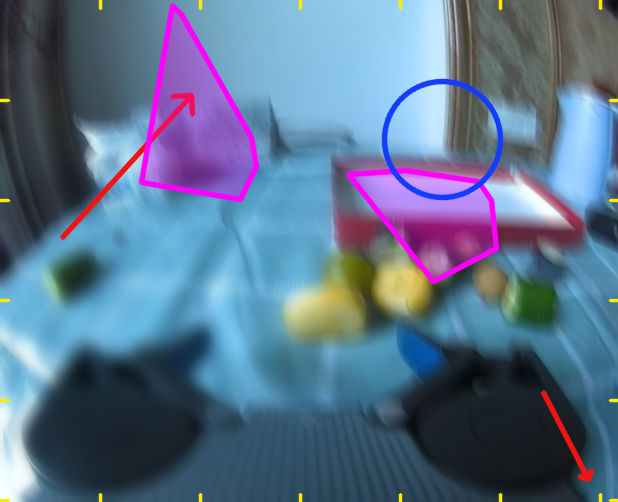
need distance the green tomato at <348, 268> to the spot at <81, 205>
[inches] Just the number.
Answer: 43.5
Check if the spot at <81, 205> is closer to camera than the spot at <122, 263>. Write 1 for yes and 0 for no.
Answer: 0
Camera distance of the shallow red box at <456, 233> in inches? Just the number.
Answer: 9.4
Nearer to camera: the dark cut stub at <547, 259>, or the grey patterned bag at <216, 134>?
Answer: dark cut stub
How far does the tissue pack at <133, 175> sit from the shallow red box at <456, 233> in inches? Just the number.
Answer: 17.1
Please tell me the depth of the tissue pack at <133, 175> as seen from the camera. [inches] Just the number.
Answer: 14.7
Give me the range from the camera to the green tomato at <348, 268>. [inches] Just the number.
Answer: 7.6
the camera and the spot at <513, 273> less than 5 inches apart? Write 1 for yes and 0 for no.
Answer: 0
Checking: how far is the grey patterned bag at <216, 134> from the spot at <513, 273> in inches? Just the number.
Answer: 19.8
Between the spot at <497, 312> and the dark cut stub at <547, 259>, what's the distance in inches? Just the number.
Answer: 3.0
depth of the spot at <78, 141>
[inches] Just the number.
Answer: 29.7
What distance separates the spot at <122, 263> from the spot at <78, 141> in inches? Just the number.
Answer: 36.2
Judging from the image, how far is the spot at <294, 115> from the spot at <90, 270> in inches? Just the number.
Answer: 25.7
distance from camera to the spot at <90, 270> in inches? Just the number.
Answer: 9.5
